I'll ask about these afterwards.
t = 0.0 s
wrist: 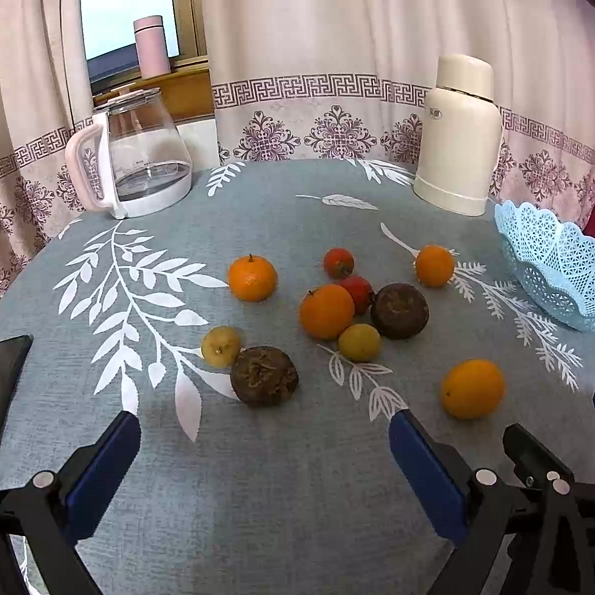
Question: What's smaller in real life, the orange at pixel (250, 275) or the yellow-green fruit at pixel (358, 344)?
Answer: the yellow-green fruit

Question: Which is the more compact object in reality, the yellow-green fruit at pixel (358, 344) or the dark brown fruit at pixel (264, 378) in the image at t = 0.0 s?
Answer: the yellow-green fruit

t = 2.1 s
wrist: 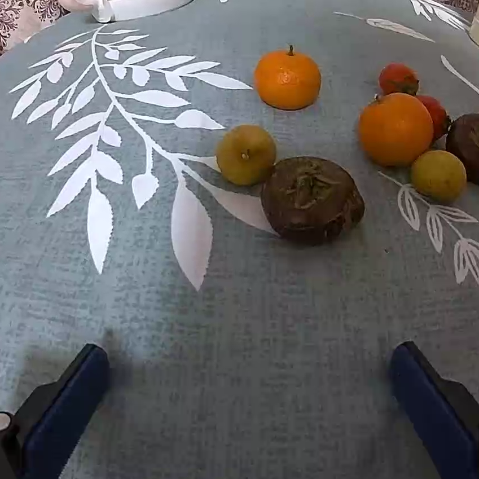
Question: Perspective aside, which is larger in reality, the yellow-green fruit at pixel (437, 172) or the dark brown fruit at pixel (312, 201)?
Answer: the dark brown fruit

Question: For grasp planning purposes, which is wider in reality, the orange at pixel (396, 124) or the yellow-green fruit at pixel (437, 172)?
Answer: the orange

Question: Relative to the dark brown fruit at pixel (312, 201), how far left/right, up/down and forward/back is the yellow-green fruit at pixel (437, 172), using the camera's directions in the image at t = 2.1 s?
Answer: right 65 millimeters / up 18 millimeters / forward 15 millimeters

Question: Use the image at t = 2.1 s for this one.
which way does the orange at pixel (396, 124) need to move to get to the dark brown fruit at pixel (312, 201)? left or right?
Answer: left

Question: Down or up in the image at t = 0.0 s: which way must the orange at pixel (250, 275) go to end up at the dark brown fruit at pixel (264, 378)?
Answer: down

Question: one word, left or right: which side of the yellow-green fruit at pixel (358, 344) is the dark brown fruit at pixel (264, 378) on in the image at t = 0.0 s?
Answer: left

